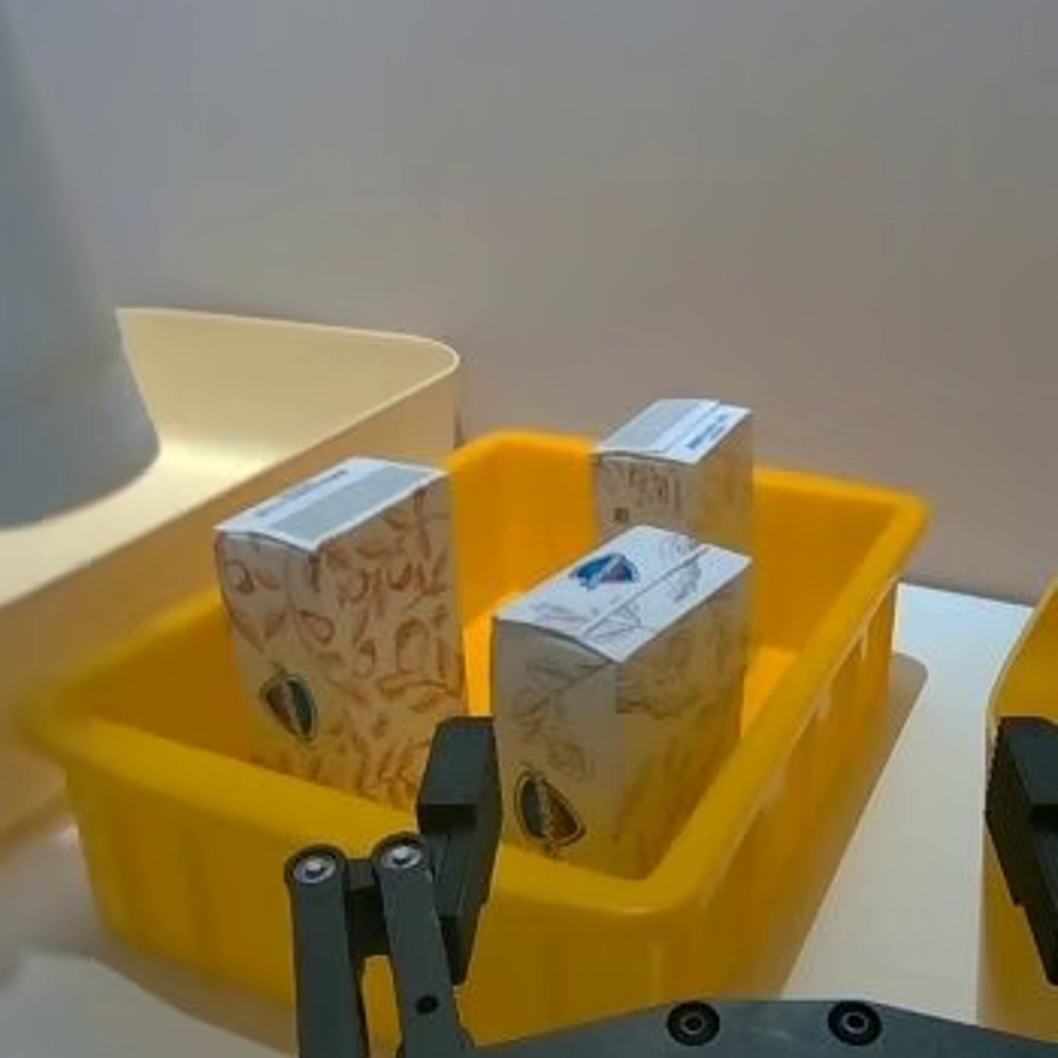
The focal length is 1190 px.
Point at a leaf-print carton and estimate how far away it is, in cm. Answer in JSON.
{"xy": [340, 572], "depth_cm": 30.7}
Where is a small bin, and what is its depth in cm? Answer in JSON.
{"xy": [191, 829], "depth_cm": 26.8}
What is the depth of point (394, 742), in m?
0.34
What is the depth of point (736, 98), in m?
0.48
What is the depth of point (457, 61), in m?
0.53
